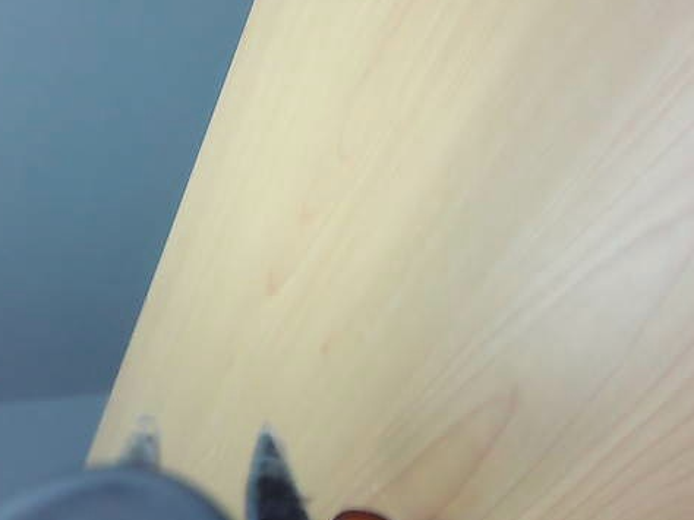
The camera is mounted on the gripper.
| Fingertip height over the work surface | 7.7 inches |
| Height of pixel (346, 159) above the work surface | 0.0 inches |
